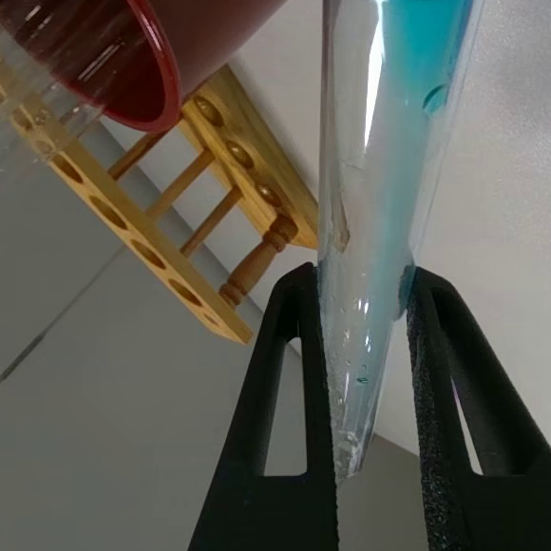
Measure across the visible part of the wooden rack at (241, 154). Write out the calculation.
Physical size ~ 9.3 cm
Edges: (119, 236), (254, 105)
Size in pixels = sqrt((254 - 119)**2 + (236 - 105)**2) = 188 px
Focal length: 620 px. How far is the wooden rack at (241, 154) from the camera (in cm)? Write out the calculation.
Distance from the camera = focal length * physical size / size in pixels = 620 * 9.3 / 188 = 30.7 cm
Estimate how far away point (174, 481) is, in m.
0.612
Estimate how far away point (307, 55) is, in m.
0.247
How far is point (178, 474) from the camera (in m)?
0.614
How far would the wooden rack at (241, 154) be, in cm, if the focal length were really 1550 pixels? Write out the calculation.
Distance from the camera = focal length * physical size / size in pixels = 1550 * 9.3 / 188 = 76.7 cm
